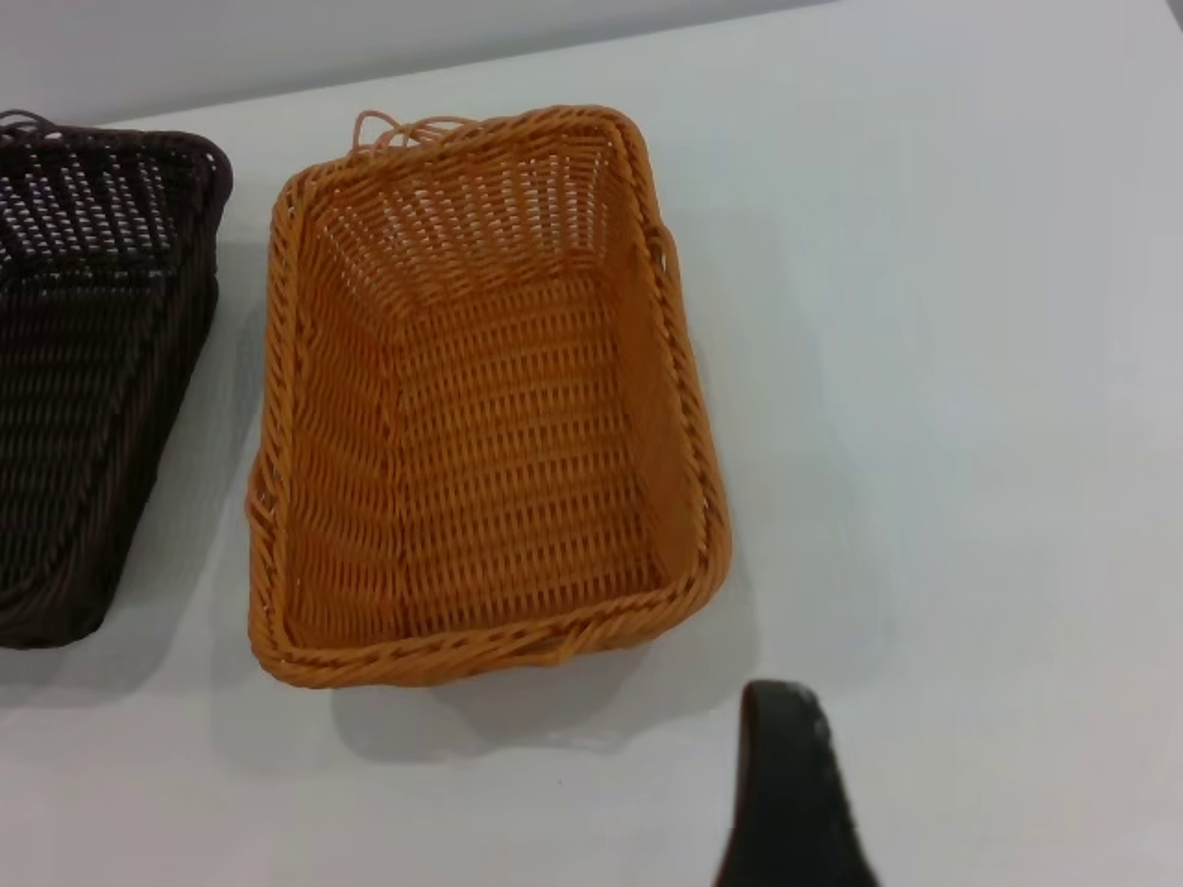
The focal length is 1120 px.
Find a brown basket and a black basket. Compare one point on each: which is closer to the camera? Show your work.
Brown basket: at (483, 409), depth ≈ 56.9 cm
Black basket: at (93, 353), depth ≈ 63.3 cm
Depths: 56.9 < 63.3
Closer to the camera: brown basket
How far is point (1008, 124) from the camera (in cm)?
62.2
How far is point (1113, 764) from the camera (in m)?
0.442
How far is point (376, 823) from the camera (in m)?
0.476
